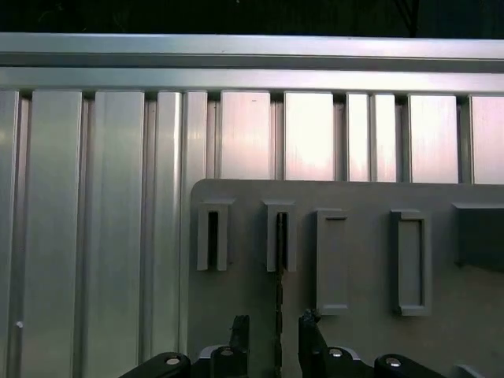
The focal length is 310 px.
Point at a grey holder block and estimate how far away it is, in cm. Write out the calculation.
Pixel: (410, 235)
Opposite edges: (411, 210), (411, 316)
Size in pixels = 316 - 210 = 106 px
True size ≈ 5.9 cm
Distance = focal length · true size / size in pixels = 310 · 5.9 / 106 = 17.3 cm
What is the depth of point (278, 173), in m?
0.195
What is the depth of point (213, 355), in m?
0.113
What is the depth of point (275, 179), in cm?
19.5
